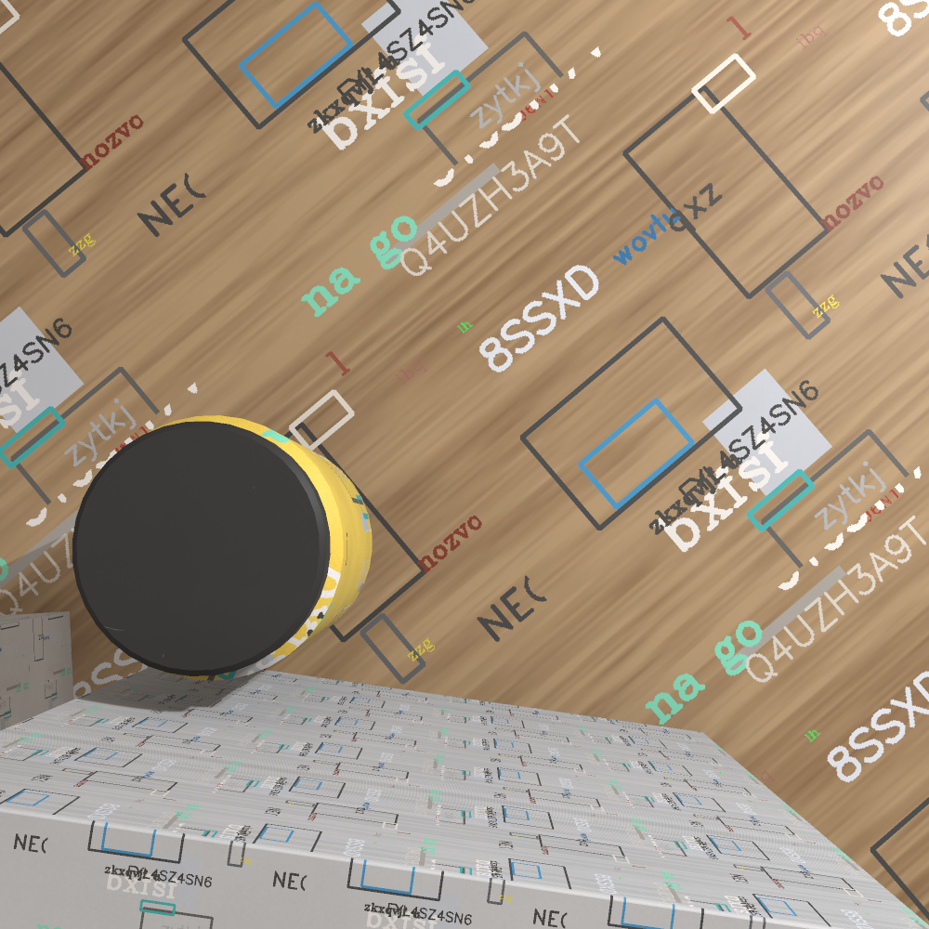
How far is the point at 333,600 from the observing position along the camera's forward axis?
41.2cm

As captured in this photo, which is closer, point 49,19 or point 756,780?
point 756,780

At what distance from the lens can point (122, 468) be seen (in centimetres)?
39.1

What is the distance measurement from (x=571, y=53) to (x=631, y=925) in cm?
39.9

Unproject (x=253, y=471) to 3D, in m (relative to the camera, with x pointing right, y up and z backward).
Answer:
(-0.065, -0.002, -0.391)

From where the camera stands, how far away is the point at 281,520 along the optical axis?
1.280 feet

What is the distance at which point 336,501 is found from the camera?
0.42 metres

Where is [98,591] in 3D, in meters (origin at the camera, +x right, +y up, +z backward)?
(-0.112, -0.039, -0.389)

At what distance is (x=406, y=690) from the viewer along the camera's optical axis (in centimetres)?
53.3

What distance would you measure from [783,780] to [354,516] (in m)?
0.22

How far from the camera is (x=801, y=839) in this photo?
34.3 centimetres

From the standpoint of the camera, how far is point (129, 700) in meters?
0.41

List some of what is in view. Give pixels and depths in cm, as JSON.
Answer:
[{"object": "jar", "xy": [218, 547], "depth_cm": 39.0}]

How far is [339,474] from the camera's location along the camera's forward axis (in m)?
0.50

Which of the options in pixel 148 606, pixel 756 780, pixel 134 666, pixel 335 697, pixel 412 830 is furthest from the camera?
pixel 134 666

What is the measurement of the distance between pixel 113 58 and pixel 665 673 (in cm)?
35.6

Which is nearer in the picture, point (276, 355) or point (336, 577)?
point (336, 577)

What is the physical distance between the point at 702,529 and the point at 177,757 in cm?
27.5
